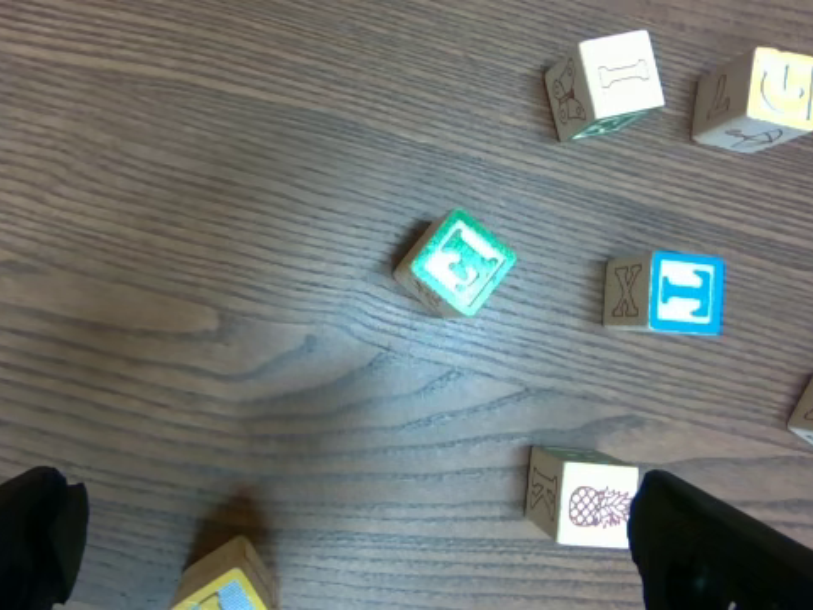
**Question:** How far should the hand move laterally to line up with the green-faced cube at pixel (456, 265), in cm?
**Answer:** 4.3 to the right

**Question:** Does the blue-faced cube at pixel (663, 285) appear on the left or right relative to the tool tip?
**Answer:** right

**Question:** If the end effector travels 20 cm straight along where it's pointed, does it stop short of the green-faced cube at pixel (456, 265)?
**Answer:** No

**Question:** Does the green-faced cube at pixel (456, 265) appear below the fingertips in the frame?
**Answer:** No

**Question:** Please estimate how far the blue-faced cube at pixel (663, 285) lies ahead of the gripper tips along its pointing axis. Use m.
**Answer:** 0.122

